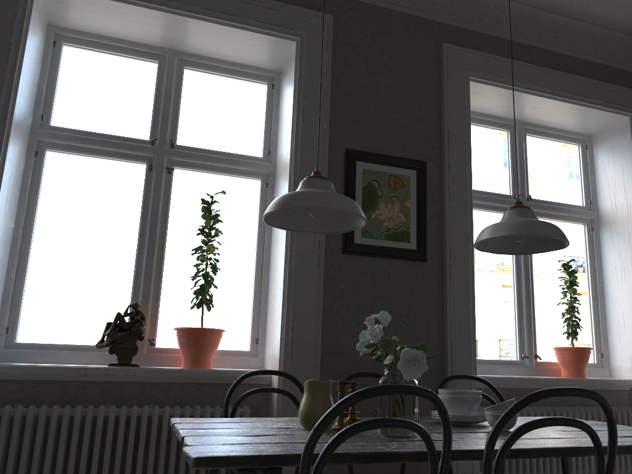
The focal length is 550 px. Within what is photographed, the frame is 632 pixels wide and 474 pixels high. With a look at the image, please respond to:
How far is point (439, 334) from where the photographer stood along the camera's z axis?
3107mm

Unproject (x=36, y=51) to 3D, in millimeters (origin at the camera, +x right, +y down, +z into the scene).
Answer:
(-1594, -974, 2872)

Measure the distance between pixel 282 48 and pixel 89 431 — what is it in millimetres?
2293

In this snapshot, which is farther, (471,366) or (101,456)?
(471,366)

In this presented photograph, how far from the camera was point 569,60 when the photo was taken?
3.89 m

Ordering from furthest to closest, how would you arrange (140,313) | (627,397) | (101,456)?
(627,397) > (140,313) > (101,456)

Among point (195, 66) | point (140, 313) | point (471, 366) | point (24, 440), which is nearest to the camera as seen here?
point (24, 440)

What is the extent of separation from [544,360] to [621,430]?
6.20 metres

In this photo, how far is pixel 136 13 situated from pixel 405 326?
88.8 inches

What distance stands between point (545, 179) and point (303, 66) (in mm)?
6603

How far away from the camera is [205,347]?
2.82 metres

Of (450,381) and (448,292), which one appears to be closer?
(450,381)

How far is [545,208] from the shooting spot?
4.02 meters

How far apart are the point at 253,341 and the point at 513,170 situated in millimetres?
2263

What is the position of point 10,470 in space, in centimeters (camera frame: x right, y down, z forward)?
(-144, 102, 239)

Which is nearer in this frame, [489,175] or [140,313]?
[140,313]

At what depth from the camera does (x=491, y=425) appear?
2052 millimetres

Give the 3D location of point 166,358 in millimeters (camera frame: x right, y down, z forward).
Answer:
(-931, 655, 2937)

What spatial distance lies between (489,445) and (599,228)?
3213mm

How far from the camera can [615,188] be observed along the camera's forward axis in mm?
4037

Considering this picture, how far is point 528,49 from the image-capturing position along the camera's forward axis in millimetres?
3779

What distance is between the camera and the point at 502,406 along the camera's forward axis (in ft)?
6.64

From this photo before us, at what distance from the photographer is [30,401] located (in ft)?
8.40
